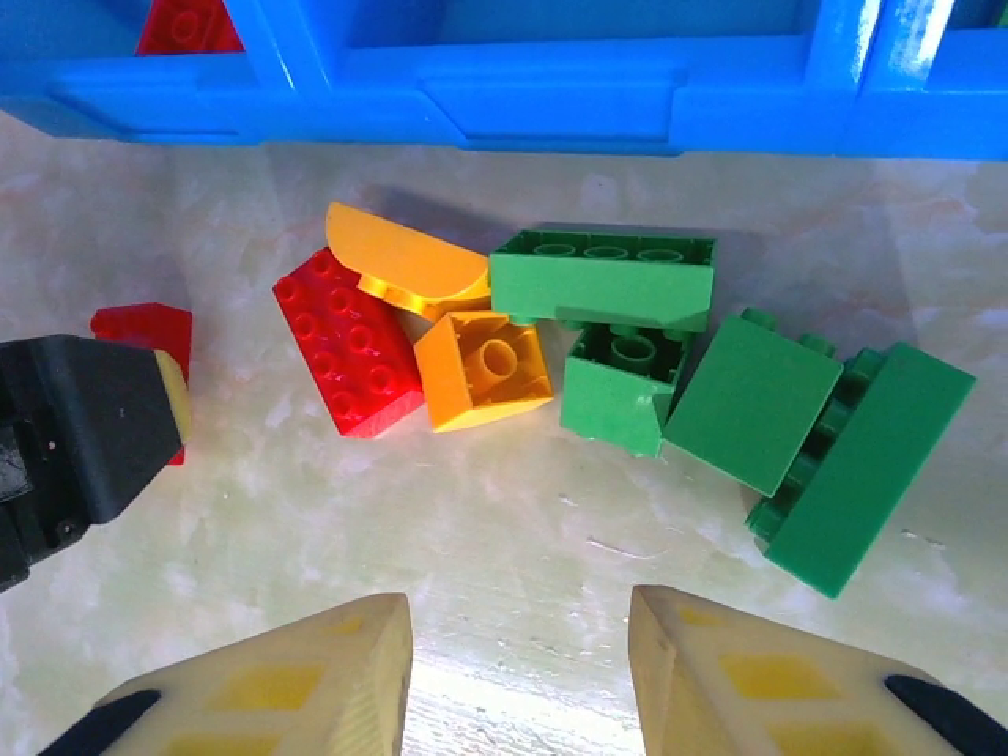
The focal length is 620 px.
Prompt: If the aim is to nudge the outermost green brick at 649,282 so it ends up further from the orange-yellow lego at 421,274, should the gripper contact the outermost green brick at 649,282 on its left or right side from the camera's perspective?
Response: left

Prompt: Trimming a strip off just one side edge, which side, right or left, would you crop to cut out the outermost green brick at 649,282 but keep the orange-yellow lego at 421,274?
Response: right

